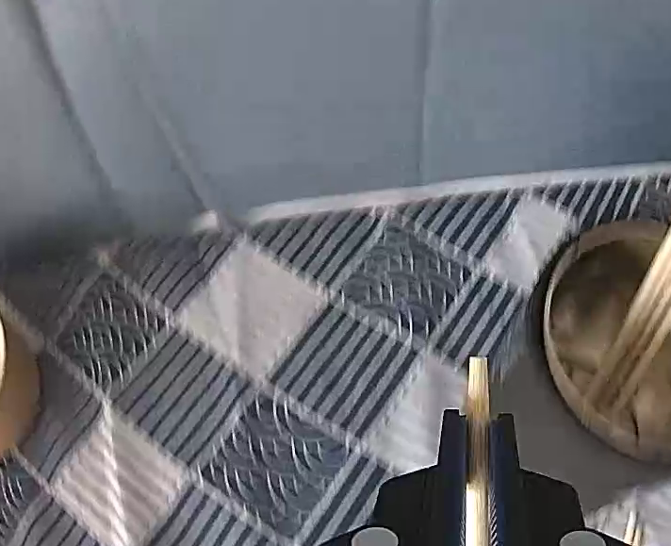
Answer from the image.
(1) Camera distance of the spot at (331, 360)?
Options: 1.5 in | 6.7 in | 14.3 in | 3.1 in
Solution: 14.3 in
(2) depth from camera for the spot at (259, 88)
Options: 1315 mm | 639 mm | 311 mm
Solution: 311 mm
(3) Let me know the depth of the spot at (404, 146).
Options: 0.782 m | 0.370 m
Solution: 0.370 m
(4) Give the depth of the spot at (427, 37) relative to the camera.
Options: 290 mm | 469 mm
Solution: 290 mm
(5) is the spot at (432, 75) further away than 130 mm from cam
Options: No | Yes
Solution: Yes
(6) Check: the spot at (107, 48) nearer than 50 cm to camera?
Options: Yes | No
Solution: Yes
